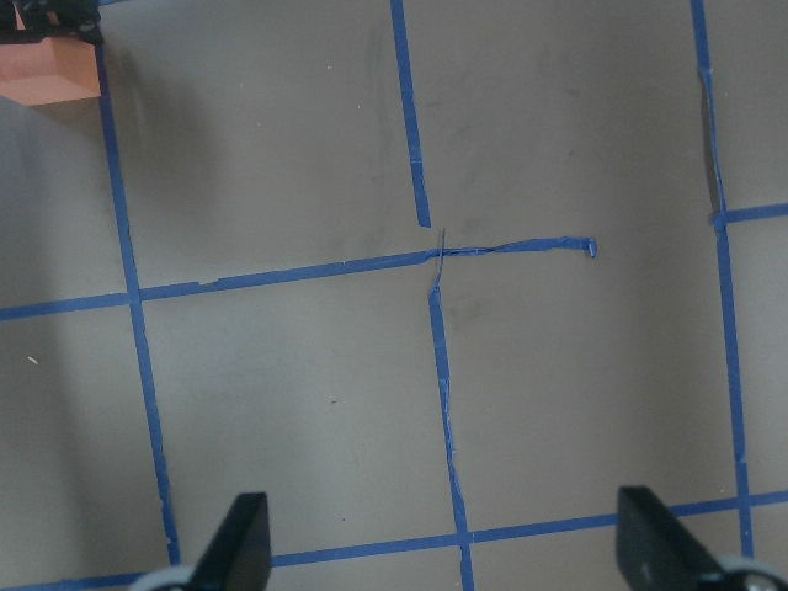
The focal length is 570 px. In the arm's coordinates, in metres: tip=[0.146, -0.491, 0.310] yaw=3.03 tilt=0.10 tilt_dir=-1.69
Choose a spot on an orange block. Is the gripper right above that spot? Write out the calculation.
Orange block: pixel (53, 70)
Going straight down, the gripper lands at: (414, 364)
Gap right in the image ~ -0.251 m
Gap up in the image ~ 0.220 m
Image right, in the arm's axes = (cos(yaw), sin(yaw)) = (cos(3.03), sin(3.03)) = (-0.994, 0.111)
Image up, in the arm's axes = (-sin(yaw), cos(yaw)) = (-0.111, -0.994)
Move = gap right * image right + gap up * image up = -0.251 * (-0.994, 0.111) + 0.220 * (-0.111, -0.994) = (0.225, -0.247) m
New position = tip + move = (0.146, -0.491) + (0.225, -0.247) = (0.371, -0.738) m
Length of the move = sqrt(0.225**2 + (-0.247)**2) = 0.334 m
Lined up (within 0.02 m)? 0.334 >= 0.02, so no
